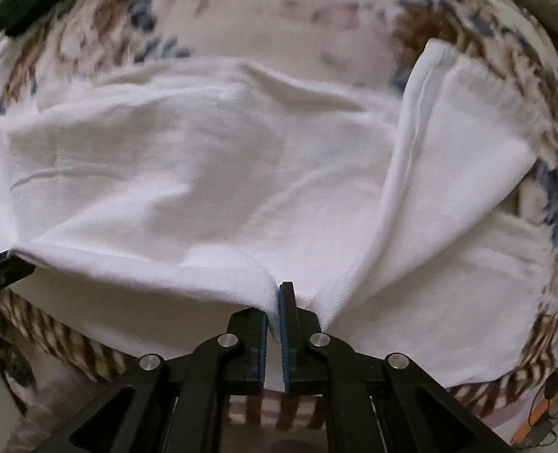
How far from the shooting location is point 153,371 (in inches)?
2.47

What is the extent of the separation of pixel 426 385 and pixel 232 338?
66 mm

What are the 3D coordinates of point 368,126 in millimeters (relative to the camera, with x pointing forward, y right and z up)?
(154, 60, 67)

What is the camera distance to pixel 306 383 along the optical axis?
0.213 feet

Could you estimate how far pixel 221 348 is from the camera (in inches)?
3.00

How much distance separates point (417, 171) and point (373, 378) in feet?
0.426

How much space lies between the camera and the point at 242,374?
0.069 meters

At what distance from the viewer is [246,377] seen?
0.068 metres

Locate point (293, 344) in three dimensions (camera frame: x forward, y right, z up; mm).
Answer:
(80, 5, -40)

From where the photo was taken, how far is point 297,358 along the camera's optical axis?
0.074 m

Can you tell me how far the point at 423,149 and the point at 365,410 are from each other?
0.511ft

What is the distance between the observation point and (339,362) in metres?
0.068

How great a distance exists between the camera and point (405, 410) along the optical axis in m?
0.048

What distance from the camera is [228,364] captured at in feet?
0.239

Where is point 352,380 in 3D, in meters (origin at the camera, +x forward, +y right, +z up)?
(0.060, 0.021, -0.043)
